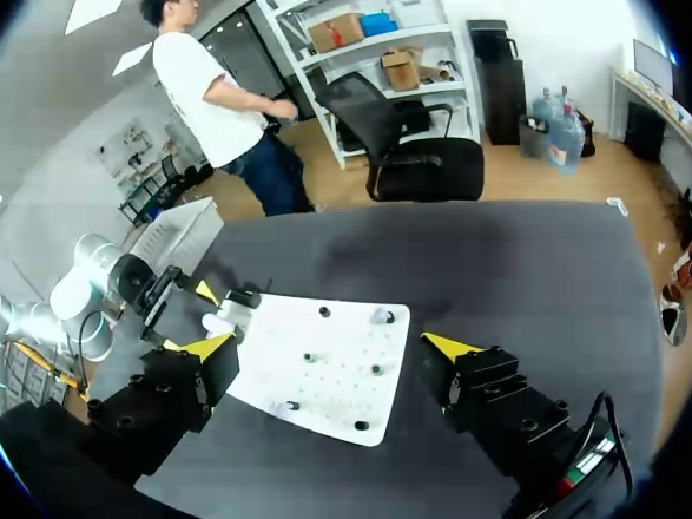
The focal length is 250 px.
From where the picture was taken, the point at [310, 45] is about 4 ft away.
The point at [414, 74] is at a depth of 4 ft.
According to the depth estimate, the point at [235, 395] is 1 ft from the camera.
